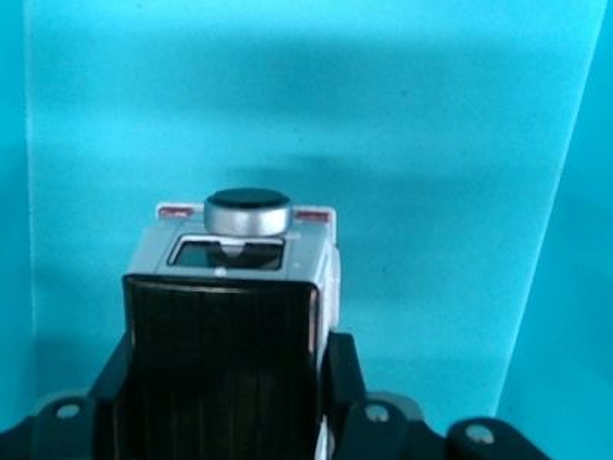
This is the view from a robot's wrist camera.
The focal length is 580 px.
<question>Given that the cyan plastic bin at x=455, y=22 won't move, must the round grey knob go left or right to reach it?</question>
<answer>right</answer>
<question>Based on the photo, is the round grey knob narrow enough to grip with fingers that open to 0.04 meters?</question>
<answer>yes</answer>
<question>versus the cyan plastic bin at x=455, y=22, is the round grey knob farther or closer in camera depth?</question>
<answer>closer</answer>
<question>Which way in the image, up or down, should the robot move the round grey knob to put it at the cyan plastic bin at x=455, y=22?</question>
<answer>up</answer>
